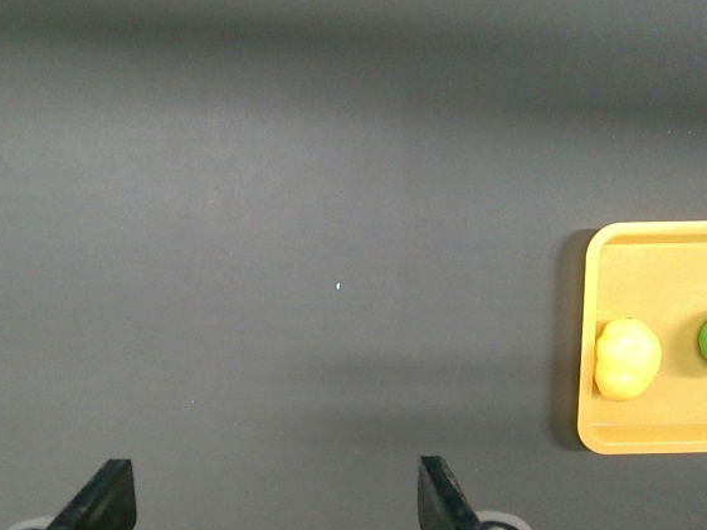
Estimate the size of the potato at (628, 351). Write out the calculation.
Physical size ≈ 8.9 cm
Endpoints: (626, 399), (630, 318)
Size in the image = √((630 - 626)² + (399 - 318)²) = 81 px
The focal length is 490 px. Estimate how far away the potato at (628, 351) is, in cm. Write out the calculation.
Depth = focal length · physical size / size in the image = 490 · 8.9 / 81 = 53.8 cm
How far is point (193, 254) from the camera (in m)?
0.555
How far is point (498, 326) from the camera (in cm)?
56.7
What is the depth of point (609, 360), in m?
0.529
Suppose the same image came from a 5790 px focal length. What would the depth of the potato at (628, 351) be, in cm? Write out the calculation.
Depth = focal length · physical size / size in the image = 5790 · 8.9 / 81 = 636.2 cm
